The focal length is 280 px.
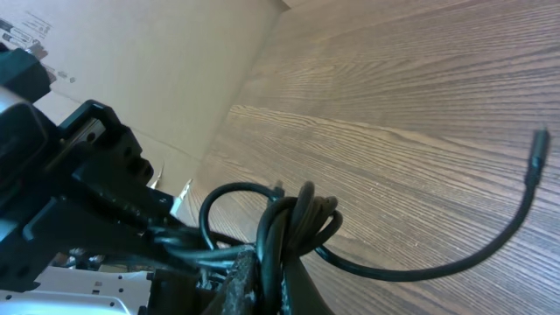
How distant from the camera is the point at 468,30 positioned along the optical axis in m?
0.389

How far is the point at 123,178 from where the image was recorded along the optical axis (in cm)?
14.5

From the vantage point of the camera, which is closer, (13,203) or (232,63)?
(13,203)

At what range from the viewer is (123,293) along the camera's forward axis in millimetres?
381

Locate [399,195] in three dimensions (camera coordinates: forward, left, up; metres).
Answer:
(0.362, -0.156, -0.051)

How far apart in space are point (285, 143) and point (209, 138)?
18.61 inches

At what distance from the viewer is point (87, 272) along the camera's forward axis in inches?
14.71

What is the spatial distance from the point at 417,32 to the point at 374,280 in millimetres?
387

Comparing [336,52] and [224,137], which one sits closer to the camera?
[336,52]

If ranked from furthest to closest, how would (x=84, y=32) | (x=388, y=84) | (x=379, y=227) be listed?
(x=84, y=32), (x=388, y=84), (x=379, y=227)

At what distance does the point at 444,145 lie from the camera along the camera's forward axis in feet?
1.134

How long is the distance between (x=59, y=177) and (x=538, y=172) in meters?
0.372

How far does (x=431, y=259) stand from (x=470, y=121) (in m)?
0.167

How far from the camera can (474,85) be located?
34.8 centimetres

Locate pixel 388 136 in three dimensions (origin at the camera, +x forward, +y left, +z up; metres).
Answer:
(0.416, -0.164, 0.029)

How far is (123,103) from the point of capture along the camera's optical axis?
867mm

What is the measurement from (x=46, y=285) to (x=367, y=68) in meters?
0.579

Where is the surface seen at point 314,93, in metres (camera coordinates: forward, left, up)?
(0.621, -0.081, 0.137)

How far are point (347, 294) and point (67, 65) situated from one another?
0.899 m

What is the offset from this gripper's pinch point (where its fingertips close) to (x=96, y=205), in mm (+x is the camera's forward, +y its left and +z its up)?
(47, 91, 10)

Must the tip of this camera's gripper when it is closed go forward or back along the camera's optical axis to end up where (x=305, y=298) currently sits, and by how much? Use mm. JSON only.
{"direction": "back", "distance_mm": 33}

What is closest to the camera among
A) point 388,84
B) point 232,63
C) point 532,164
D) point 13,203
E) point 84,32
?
point 13,203

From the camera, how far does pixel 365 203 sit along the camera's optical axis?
0.398 m

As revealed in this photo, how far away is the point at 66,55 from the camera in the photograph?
0.772 metres

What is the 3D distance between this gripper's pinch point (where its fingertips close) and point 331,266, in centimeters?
33.2

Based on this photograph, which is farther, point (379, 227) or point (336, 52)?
point (336, 52)

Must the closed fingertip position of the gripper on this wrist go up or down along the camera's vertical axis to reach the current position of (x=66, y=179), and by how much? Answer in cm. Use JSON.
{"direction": "up", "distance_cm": 2.3}
